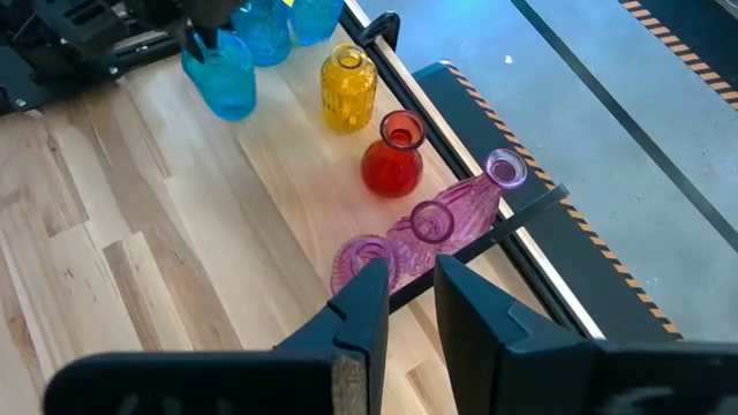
Prompt: From the camera's point of view, which is nearer: the surface at x=580, y=163 or the surface at x=208, y=255?
Response: The surface at x=208, y=255 is the nearer one.

Prompt: From the camera's point of view, which is nearer: the surface at x=456, y=317 or the surface at x=40, y=336?
Response: The surface at x=456, y=317 is the nearer one.

Prompt: From the camera's point of view, which is nearer: the surface at x=63, y=392 or the surface at x=347, y=111?
Response: The surface at x=63, y=392 is the nearer one.

Prompt: Estimate the distance between the camera and the surface at x=136, y=125. Give it in cm.
Response: About 47 centimetres from the camera.

